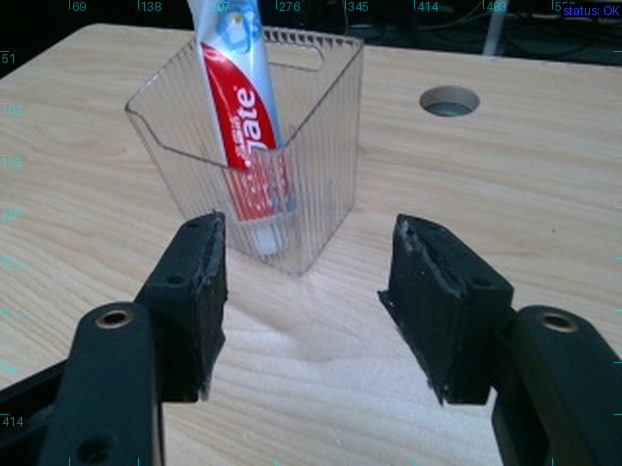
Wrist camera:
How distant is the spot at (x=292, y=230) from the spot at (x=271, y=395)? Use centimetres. 8.9
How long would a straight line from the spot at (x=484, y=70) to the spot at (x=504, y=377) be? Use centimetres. 39.9
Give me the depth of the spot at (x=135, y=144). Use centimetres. 38.7
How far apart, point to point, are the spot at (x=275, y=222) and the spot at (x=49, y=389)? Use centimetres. 17.3
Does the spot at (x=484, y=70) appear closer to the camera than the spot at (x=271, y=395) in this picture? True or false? False.
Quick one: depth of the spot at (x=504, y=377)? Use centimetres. 7.5
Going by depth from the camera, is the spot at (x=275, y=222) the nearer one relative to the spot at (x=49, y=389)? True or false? False.
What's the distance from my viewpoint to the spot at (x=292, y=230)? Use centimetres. 23.3
